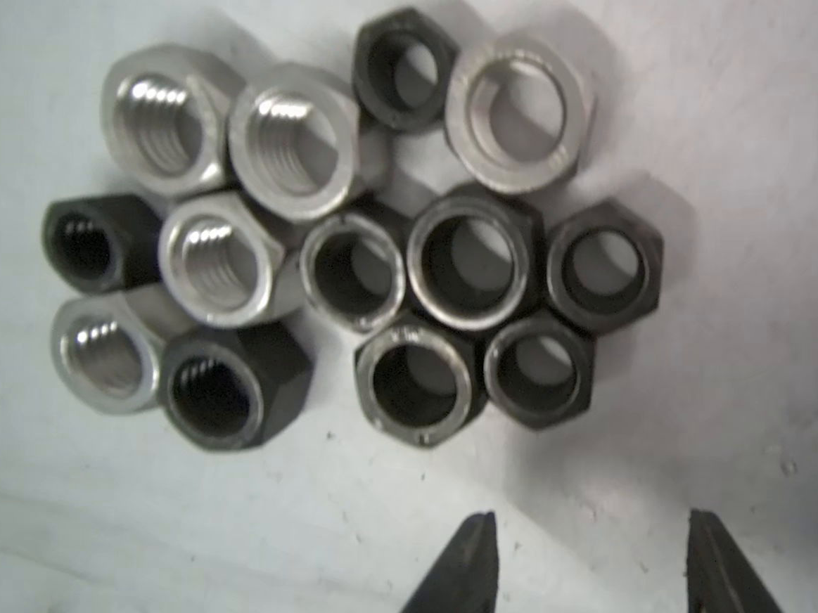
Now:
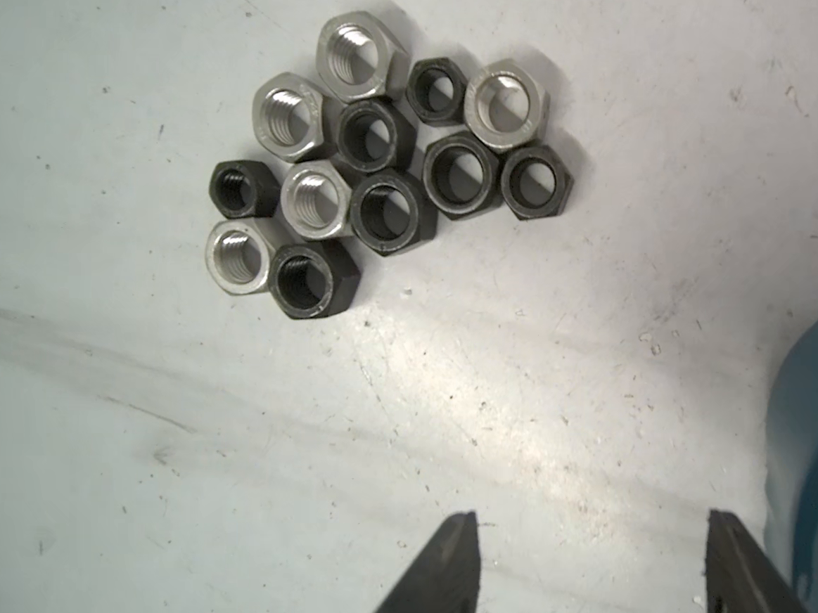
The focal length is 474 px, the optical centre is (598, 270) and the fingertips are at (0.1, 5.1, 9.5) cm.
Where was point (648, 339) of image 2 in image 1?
[776, 452]
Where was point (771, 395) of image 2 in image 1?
out of view
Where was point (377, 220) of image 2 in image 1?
[342, 274]
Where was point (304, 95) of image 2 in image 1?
[190, 87]
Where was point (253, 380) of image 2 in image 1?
[172, 515]
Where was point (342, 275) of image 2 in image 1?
[278, 381]
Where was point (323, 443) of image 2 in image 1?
[284, 597]
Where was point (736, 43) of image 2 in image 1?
out of view
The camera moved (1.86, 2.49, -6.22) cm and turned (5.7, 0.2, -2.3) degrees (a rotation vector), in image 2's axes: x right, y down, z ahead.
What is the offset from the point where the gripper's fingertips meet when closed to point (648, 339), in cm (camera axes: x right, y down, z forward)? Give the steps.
Same point in image 1: (776, 452)
Lens distortion: small
With the camera's turn undone = (776, 452) rotated by (-5.7, -0.2, 2.3) degrees = (773, 516)
Shift in y = 516 − 339 = 177 px
Pixels from centre = 516 − 270 = 246 px
Depth = (focal length × move down − pixels from centre × move ahead) ÷ shift = (474 × 2.49 − 246 × (-6.22)) ÷ 177 = (1180.26 − (-1530.12)) ÷ 177 = 2710.38 ÷ 177 = 15.3 cm
Right of the camera = (x − centre x) × depth ÷ focal length = (648 − 598) × 15.3 ÷ 474 = 1.6 cm
Down from the camera = (y − centre y) × depth ÷ focal length = (339 − 270) × 15.3 ÷ 474 = 2.2 cm
From the fingertips = (right, down, depth) − fingertips = (1.6, 2.2, 15.3) − (0.1, 5.1, 9.5) = (1.5, -2.9, 5.8) cm
Is that point where the fingertips would close? no
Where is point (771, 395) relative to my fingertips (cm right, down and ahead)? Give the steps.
Same point in image 1: out of view, so can't triangulate
Depth ≈ 15.3 cm
Right of the camera ≈ 5.6 cm
Down from the camera ≈ 3.8 cm
From the fingertips = (right, down, depth) − fingertips = (5.6, 3.8, 15.3) − (0.1, 5.1, 9.5) = (5.5, -1.3, 5.8) cm
Is that point where the fingertips would close? no
